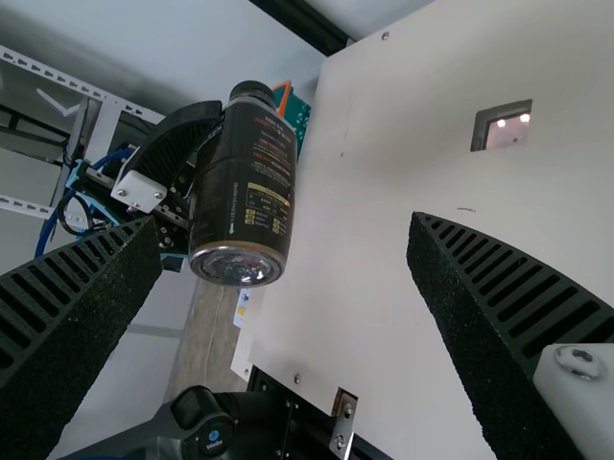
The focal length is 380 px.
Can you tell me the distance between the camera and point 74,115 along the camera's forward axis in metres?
1.166

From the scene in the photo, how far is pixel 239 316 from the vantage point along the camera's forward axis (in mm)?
1305

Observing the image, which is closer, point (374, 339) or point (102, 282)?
point (102, 282)

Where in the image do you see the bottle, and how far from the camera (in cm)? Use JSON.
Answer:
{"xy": [245, 192], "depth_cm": 23.1}

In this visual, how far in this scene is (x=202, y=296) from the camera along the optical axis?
2.785 metres

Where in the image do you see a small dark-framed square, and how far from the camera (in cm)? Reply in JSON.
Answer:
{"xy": [501, 126], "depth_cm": 41.1}

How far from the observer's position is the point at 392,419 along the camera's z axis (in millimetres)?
420

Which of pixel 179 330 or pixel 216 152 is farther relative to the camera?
pixel 179 330

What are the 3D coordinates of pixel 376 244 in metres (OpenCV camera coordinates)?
(0.093, 0.021, 0.512)

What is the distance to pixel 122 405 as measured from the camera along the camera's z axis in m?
2.655

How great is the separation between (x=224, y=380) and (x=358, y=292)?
1.998m

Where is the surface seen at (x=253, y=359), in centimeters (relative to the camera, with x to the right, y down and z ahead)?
(-9.7, 23.3, 67.2)

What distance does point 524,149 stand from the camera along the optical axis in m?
0.383

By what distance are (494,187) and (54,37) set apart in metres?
1.240

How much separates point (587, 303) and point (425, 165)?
0.431 m

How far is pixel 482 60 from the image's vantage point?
1.485 feet

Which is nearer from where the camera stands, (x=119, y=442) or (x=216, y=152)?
(x=216, y=152)

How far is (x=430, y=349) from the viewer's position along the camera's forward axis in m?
0.408

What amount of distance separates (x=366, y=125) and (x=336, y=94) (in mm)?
131
